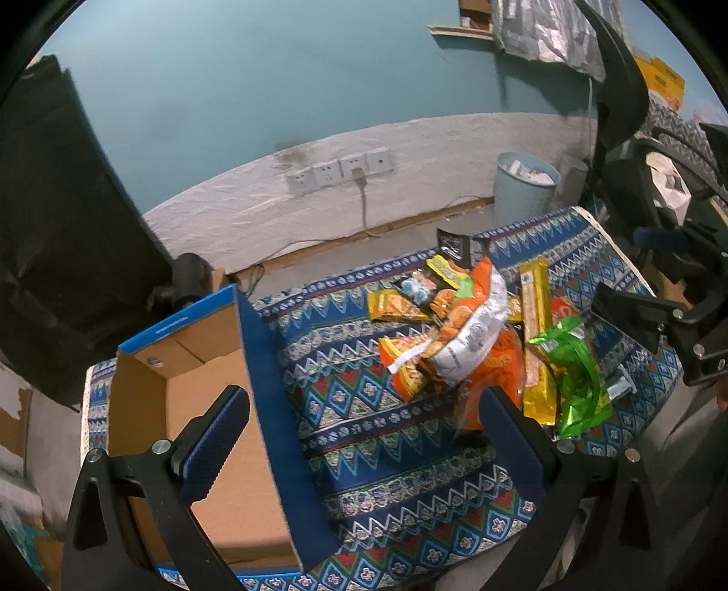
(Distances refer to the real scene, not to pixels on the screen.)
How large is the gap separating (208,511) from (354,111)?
0.94 meters

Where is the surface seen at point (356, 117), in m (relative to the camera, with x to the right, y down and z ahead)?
(-0.017, -0.546, 0.676)

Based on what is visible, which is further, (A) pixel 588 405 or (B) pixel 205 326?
(B) pixel 205 326

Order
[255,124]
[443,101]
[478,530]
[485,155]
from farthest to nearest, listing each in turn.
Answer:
[485,155] → [443,101] → [255,124] → [478,530]

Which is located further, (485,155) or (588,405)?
(485,155)

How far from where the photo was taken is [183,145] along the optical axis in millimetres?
573

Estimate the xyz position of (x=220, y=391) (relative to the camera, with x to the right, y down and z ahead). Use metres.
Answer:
(-0.203, 0.121, 0.350)

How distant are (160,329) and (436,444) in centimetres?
37.0

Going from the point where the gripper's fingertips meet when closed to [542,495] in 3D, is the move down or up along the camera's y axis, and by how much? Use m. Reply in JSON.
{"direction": "down", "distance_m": 0.017}

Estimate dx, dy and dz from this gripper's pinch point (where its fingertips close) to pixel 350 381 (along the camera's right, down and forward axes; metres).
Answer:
(-0.014, 0.052, 0.187)

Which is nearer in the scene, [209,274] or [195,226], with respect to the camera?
[195,226]

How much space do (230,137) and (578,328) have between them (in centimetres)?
87.1

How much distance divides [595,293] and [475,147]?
2.407ft

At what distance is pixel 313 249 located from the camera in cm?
100.6

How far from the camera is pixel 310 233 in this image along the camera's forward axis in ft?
3.14

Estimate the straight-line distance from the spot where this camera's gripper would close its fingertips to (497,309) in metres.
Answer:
0.18

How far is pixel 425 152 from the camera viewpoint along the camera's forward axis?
812mm

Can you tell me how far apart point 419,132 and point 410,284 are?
67.9 centimetres

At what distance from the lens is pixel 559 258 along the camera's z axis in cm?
39.6

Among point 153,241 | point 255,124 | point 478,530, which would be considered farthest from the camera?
point 153,241

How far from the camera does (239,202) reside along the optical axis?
781mm

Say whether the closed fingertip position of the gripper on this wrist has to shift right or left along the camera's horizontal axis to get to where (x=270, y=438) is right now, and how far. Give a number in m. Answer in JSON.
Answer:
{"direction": "left", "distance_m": 0.077}

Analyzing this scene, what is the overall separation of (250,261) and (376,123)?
2.133 ft

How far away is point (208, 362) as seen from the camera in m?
0.38

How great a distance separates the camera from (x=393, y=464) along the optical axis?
258mm

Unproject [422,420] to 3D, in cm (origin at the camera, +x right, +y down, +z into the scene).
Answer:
(6.8, 12.8, 29.1)

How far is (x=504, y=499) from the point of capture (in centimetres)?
21.0
